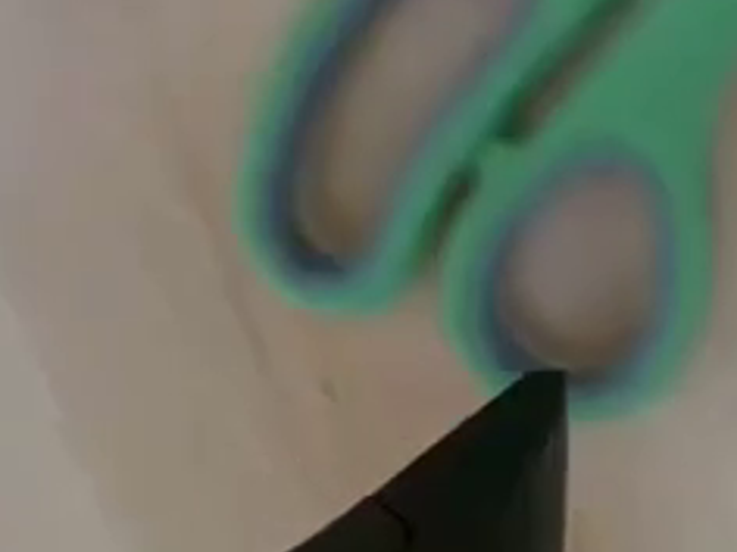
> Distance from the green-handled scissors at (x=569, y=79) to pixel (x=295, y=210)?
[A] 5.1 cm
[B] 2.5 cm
[A]
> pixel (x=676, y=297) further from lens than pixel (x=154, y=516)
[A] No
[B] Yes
[A]
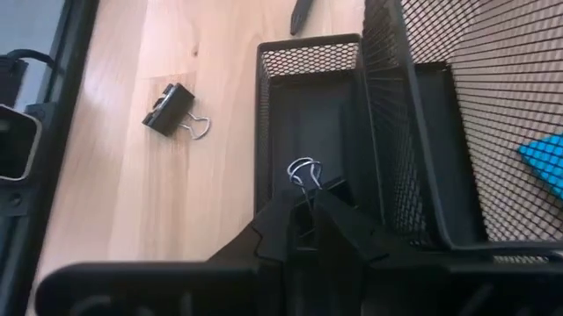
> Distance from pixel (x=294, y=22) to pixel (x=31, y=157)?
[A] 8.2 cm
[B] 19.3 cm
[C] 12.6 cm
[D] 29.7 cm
[B]
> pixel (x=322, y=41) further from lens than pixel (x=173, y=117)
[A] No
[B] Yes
[A]
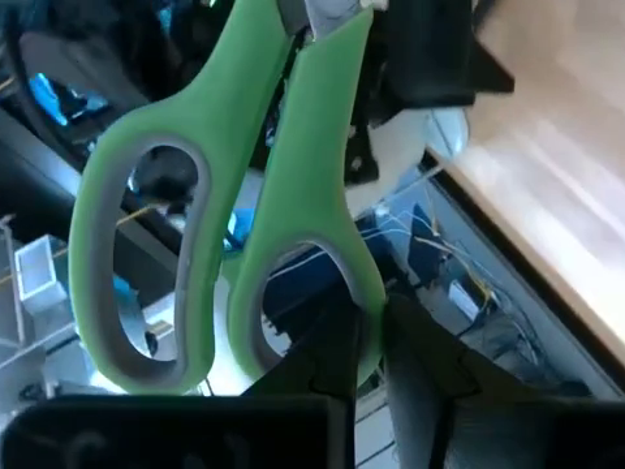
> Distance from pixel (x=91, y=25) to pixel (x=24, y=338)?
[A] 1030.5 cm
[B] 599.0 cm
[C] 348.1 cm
[C]
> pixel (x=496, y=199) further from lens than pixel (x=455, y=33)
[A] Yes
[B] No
[A]
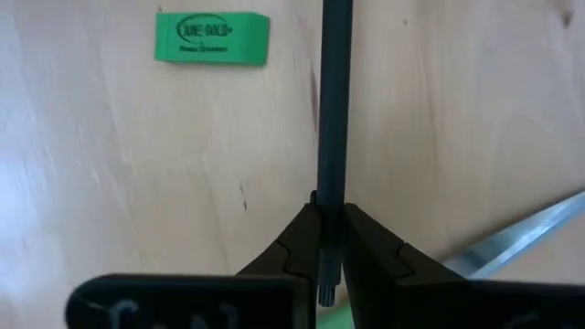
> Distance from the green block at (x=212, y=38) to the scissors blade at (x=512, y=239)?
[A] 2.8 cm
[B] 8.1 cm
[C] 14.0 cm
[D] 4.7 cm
[C]
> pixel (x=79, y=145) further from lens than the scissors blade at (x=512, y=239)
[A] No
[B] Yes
[B]
